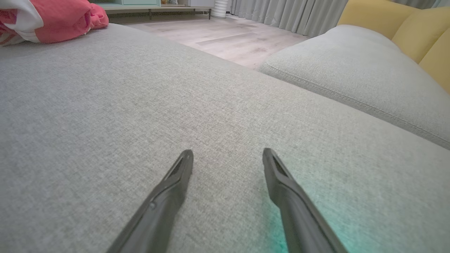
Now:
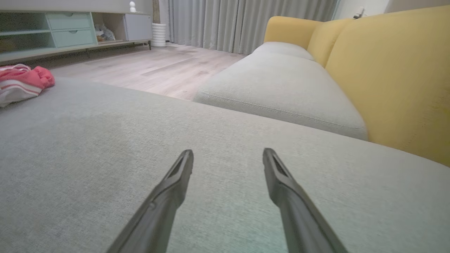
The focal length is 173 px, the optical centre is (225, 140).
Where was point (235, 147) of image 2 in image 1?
[351, 155]
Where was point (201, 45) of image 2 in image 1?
[262, 21]
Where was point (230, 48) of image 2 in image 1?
[294, 28]
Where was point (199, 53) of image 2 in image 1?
[258, 29]
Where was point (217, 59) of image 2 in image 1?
[278, 38]
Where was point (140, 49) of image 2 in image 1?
[199, 17]
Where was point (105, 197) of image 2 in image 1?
[129, 206]
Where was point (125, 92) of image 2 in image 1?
[183, 46]
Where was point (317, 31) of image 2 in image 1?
[412, 19]
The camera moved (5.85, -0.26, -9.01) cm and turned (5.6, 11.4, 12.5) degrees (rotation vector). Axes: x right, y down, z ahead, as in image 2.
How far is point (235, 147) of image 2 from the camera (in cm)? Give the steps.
In image 1: (351, 155)
Lens distortion: small
Corrected for the turn = (351, 155) rotated by (-5.6, -11.4, -12.5) degrees = (307, 148)
Shift in x = 307 − 235 = 72 px
Pixels from centre = 307 − 225 = 82 px
Depth = (focal length × move right − pixels from centre × move ahead) / shift = (173 × 5.85 − 82 × (-9.01)) / 72 = (1012.05 − (-738.82)) / 72 = 1750.87 / 72 = 24.3 cm
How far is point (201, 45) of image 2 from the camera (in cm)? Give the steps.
In image 1: (262, 21)
Lens distortion: small
Corrected for the turn = (262, 21) rotated by (-5.6, -11.4, -12.5) degrees = (203, 44)
Shift in x = 203 − 201 = 2 px, too small to triangulate
Estimated depth ≈ 351.3 cm
